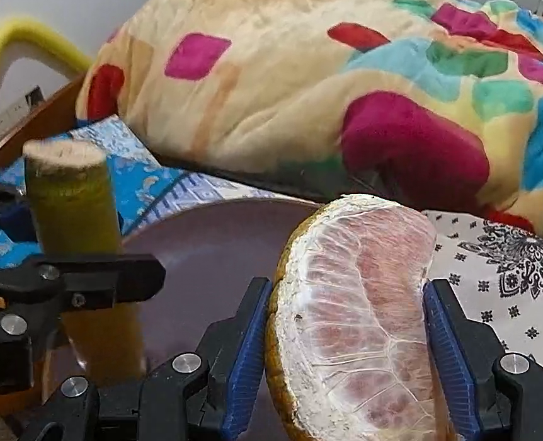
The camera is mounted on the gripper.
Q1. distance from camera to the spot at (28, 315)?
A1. 8.5 centimeters

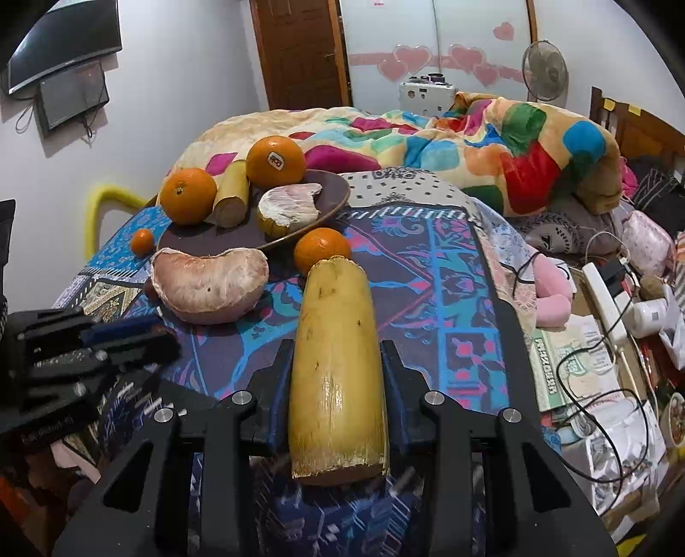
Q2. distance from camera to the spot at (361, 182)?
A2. 27.5 centimeters

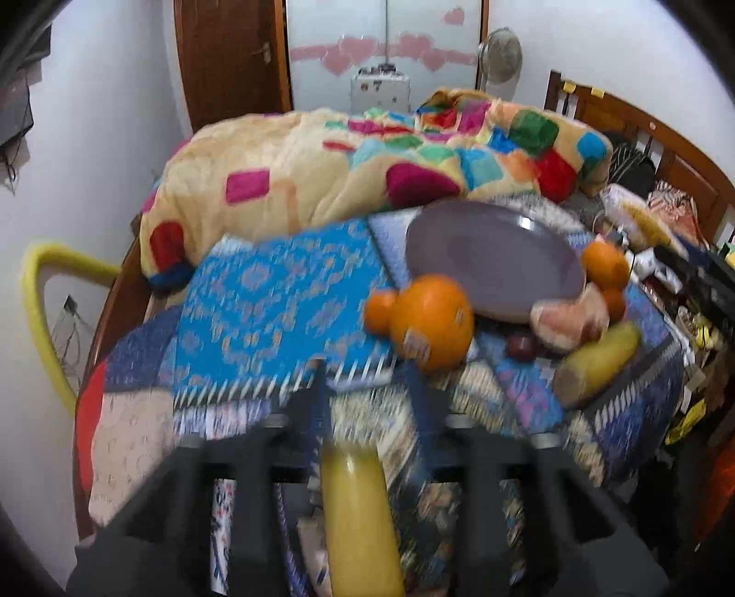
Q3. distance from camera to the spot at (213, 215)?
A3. 47.7 centimeters

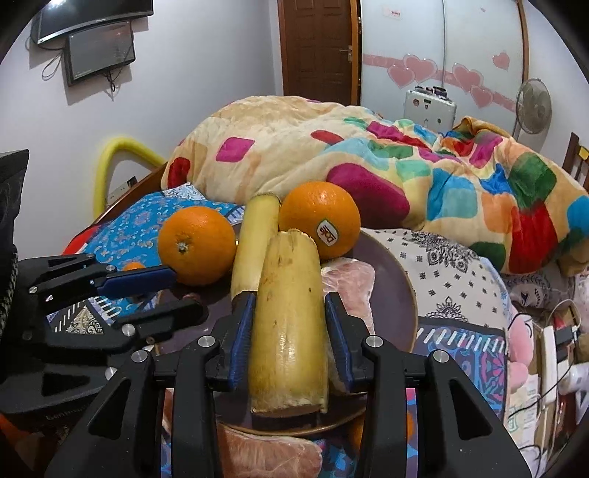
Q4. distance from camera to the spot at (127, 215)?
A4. 29.4 centimeters

